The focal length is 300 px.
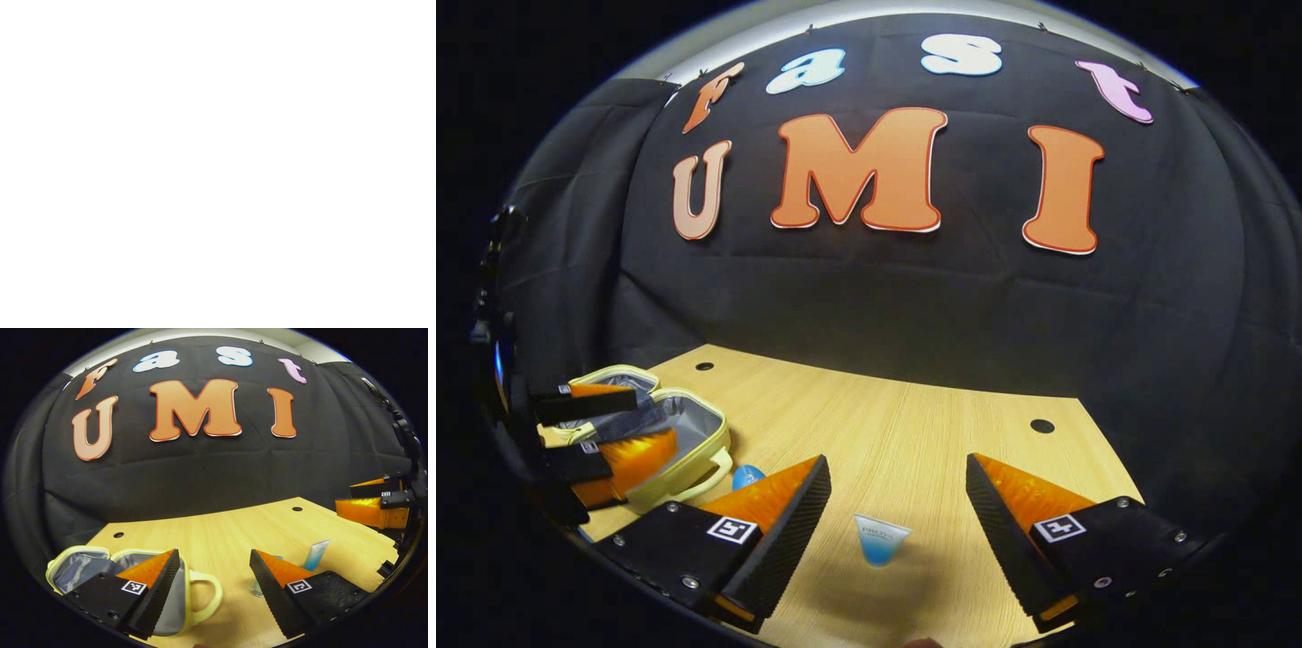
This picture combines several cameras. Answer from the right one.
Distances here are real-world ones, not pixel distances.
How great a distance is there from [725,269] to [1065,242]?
0.751 meters

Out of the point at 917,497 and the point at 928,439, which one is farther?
the point at 928,439

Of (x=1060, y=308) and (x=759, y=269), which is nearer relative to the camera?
(x=1060, y=308)

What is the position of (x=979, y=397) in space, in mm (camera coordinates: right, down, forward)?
(241, 184, 591)

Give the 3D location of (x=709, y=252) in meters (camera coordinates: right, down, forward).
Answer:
(-0.417, -0.212, 0.657)

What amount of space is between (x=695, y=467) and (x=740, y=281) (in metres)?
0.504

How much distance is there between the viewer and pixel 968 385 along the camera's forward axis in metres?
0.612

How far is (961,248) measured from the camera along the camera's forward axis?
1.605 feet

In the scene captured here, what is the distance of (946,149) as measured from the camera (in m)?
0.417

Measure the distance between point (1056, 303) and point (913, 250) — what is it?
300mm

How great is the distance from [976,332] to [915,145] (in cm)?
42.6

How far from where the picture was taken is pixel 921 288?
1.786 feet

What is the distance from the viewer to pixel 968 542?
242 millimetres

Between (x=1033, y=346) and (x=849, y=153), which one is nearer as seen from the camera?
(x=849, y=153)

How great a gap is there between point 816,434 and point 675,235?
2.398ft

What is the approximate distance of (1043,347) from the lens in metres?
0.519

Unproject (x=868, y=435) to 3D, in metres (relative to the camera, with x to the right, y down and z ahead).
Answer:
(-0.004, 0.220, 0.472)

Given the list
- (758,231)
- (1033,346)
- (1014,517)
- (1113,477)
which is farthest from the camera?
(758,231)

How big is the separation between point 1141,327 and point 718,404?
920 millimetres

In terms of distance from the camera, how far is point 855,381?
2.177 feet

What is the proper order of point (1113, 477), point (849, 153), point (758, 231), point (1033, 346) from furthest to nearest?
point (758, 231) > point (1033, 346) > point (849, 153) > point (1113, 477)

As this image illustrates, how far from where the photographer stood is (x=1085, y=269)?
1.398ft

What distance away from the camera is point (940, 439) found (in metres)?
0.459
